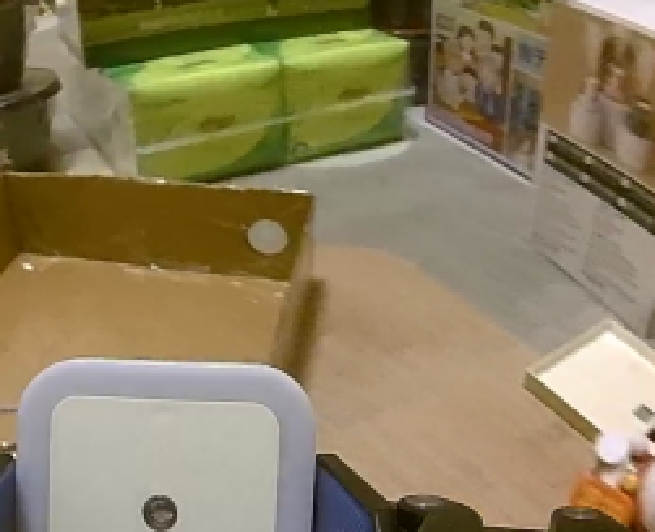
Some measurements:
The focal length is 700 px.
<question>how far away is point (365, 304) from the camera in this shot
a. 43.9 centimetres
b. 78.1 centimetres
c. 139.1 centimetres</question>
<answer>a</answer>
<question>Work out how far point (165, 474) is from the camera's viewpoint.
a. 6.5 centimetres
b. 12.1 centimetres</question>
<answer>b</answer>
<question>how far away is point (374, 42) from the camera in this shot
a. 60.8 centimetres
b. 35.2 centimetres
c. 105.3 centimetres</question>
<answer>a</answer>
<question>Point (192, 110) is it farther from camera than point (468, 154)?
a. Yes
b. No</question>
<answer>b</answer>
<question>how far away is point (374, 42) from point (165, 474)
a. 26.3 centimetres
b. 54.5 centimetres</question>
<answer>b</answer>
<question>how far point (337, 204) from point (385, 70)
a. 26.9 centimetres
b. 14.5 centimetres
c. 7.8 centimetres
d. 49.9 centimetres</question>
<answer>b</answer>
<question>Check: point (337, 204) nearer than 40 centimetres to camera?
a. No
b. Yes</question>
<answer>a</answer>
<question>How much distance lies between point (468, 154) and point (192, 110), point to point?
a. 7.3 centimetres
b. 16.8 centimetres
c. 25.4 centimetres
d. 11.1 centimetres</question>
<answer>c</answer>
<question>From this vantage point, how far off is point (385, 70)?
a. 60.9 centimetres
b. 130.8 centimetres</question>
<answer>a</answer>
